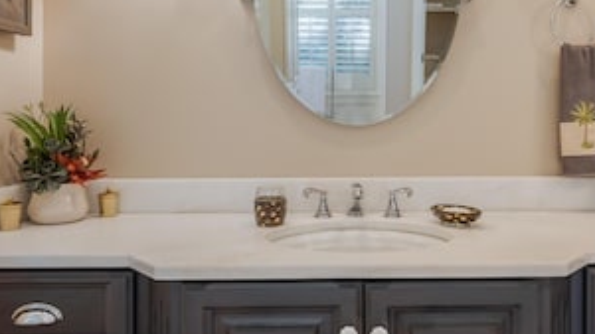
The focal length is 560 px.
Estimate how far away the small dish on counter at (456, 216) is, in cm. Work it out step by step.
Endpoints: (430, 210), (481, 214)
Physical size ≈ 13.8 cm
Size in the image = sqrt((481 - 430)^2 + (214 - 210)^2) = 51 px
Distance = focal length * physical size / size in the image = 560 * 13.8 / 51 = 151.5 cm
